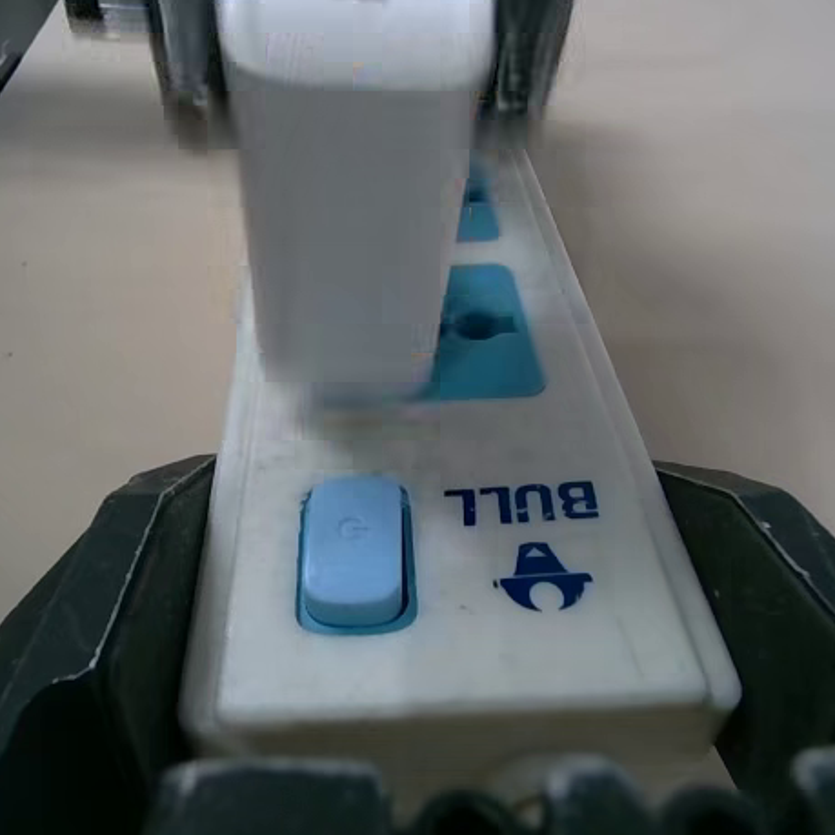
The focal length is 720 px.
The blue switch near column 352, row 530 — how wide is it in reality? Roughly 1.1 cm
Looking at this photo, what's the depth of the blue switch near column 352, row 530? Roughly 7.9 cm
